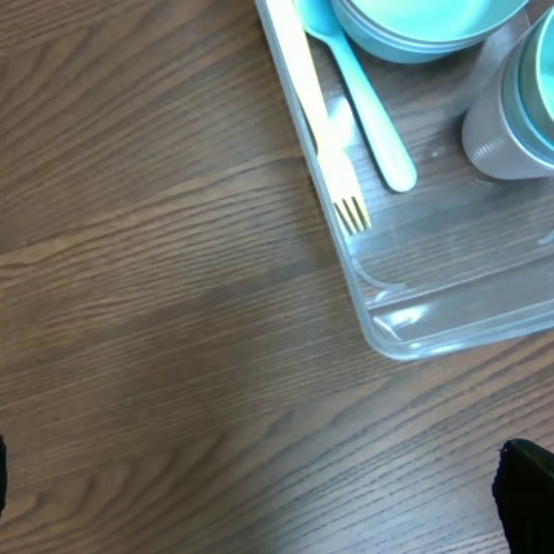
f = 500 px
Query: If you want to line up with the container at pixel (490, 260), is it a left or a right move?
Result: right
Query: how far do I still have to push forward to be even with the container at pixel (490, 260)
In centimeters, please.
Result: 22.4 centimetres
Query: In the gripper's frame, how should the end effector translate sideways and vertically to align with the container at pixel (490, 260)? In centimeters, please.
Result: right by 15.3 centimetres, down by 5.9 centimetres
